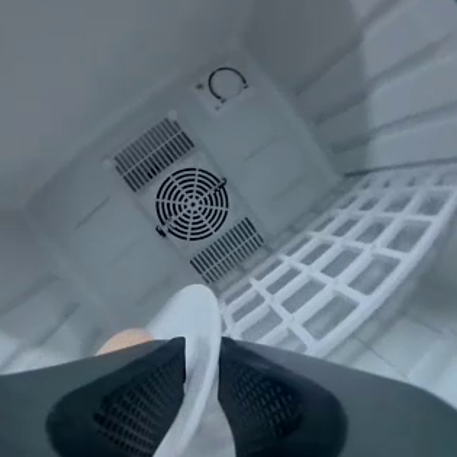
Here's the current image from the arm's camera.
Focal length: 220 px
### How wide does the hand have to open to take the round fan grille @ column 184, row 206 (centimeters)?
8.2 centimeters

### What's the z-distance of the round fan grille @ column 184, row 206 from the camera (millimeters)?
244 millimeters

